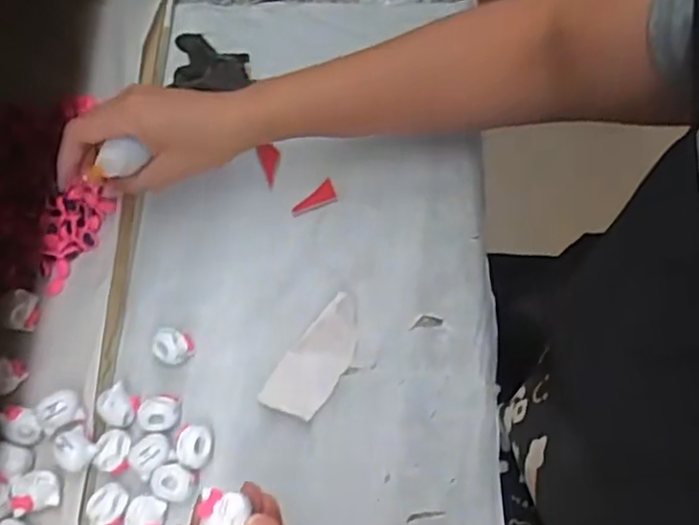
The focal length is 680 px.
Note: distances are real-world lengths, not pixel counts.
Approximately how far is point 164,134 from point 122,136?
0.080ft

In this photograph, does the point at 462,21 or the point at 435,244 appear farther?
the point at 435,244

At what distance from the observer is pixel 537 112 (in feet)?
1.451

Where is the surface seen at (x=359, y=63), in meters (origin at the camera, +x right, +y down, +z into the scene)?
(0.006, -0.128, 0.436)

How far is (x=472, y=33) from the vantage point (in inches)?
16.68

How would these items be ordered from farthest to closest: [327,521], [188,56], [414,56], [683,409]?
1. [188,56]
2. [414,56]
3. [327,521]
4. [683,409]

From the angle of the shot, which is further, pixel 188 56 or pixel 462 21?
pixel 188 56

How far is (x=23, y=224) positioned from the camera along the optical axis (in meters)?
0.453

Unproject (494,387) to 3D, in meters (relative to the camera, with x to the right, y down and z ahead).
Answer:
(0.092, 0.080, 0.432)

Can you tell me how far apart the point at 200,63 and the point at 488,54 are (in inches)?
8.47

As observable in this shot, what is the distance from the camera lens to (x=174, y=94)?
0.421 meters

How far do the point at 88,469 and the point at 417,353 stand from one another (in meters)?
0.211

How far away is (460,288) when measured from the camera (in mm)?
454

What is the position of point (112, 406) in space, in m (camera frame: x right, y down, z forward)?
(-0.143, 0.087, 0.411)

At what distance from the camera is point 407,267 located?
46.4cm

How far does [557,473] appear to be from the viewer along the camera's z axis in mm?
318

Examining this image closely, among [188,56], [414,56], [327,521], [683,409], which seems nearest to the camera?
[683,409]

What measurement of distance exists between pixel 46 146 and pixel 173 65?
110 mm

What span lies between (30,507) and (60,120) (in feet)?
0.847

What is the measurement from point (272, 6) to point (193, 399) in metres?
0.318

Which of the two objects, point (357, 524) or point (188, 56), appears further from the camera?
point (188, 56)

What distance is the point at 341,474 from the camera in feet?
1.321

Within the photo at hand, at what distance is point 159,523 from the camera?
39.4cm
